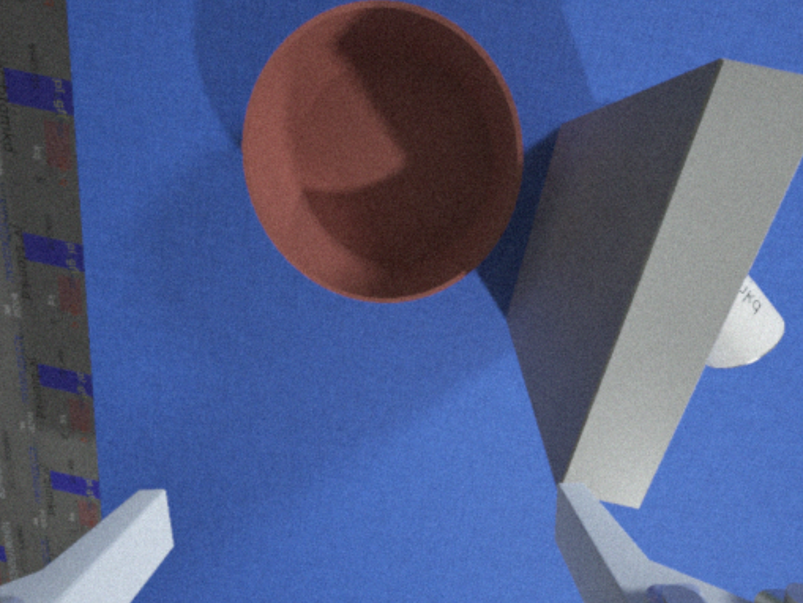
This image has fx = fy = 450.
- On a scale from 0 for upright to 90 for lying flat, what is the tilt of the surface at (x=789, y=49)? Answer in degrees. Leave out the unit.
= 90
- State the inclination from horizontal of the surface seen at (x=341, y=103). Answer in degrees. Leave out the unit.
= 0
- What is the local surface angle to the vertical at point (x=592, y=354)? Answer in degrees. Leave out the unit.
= 0
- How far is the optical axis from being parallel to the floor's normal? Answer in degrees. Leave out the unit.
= 18
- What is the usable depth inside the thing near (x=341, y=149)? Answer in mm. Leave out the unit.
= 62
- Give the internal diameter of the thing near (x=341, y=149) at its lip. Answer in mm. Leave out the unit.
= 152
